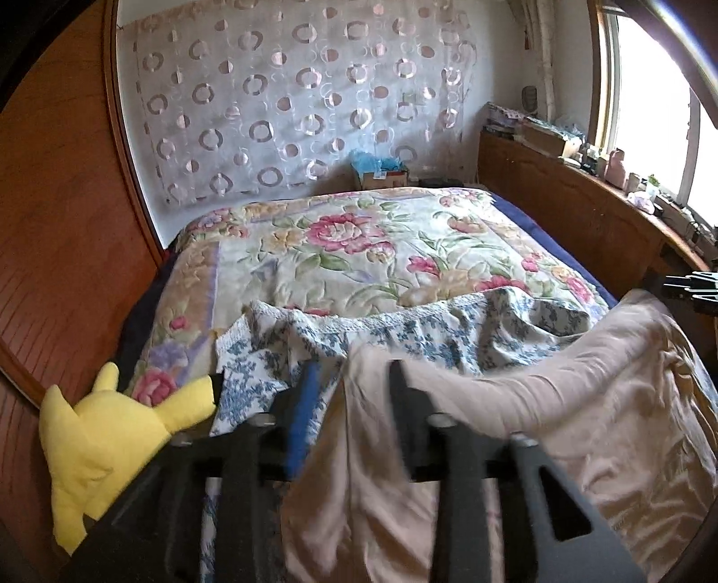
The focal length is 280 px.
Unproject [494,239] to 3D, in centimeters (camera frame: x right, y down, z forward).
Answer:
(50.5, -22.1, 87.6)

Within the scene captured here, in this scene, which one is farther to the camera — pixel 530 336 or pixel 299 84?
pixel 299 84

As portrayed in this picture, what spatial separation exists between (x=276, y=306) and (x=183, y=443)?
1.909 feet

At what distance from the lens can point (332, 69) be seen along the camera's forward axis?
121.4 centimetres

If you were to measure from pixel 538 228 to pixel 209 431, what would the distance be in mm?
1307

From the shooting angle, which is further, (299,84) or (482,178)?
(482,178)

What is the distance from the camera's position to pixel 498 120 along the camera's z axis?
57.99 inches

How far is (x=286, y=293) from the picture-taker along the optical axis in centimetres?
67.0

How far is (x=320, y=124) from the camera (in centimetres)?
145.1

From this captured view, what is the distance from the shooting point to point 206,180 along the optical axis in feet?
4.861

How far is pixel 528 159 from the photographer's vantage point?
1316mm

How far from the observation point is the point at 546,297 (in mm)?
632

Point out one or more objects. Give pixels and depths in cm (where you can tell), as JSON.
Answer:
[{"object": "curtained wall", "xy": [292, 99], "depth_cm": 129.5}, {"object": "wooden headboard shelf", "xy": [584, 197]}, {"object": "pale pink garment", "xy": [584, 404]}, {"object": "yellow plush toy", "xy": [103, 431]}, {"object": "floral quilt", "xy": [359, 251], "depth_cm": 81.0}]

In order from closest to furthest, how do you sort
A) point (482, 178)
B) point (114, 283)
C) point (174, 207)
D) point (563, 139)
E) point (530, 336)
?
point (530, 336), point (114, 283), point (563, 139), point (174, 207), point (482, 178)

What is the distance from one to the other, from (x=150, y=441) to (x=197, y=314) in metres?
0.364

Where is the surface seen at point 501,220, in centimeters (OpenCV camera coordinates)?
(61.8, -33.6, 99.7)

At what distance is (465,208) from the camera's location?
3.469 ft

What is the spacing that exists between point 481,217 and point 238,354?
0.999m
